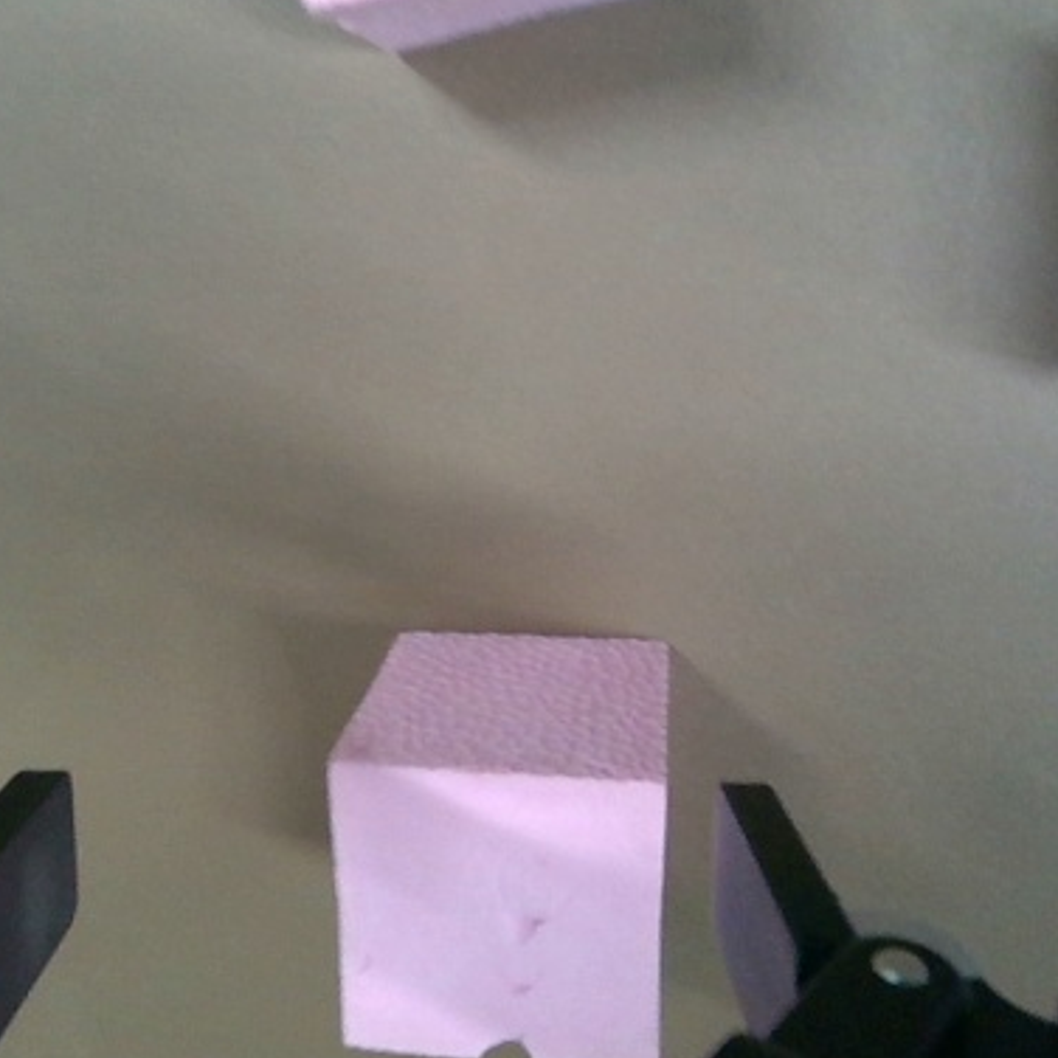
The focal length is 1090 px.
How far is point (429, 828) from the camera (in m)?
0.190
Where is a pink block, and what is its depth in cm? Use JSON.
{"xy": [502, 758], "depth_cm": 19.2}
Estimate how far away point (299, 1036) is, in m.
0.282
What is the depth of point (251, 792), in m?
0.266
